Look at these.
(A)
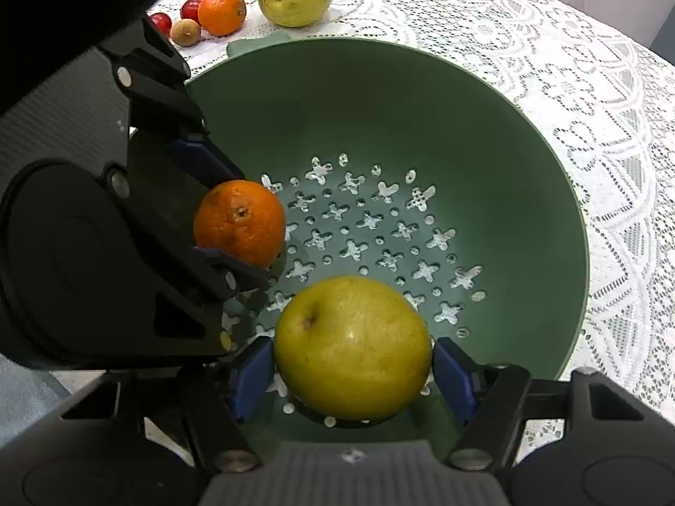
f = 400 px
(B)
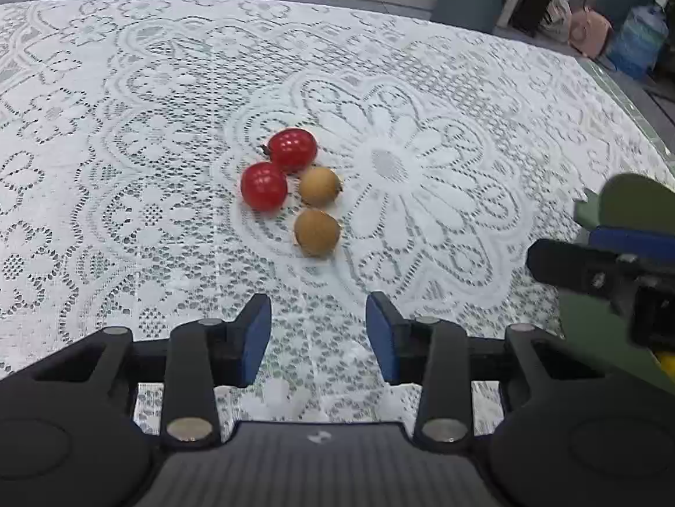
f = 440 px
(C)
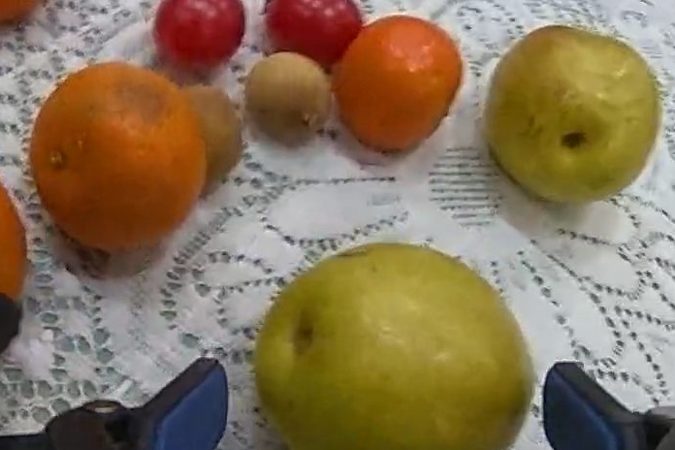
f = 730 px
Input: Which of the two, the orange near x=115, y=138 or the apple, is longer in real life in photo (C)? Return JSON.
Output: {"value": "apple"}
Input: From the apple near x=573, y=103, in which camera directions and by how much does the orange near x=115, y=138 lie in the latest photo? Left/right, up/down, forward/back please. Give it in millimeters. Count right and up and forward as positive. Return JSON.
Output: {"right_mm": -122, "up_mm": -17, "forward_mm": -66}
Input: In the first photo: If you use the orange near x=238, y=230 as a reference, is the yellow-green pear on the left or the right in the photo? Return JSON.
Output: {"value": "right"}
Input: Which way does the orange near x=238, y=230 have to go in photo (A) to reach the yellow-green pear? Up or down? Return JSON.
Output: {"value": "down"}
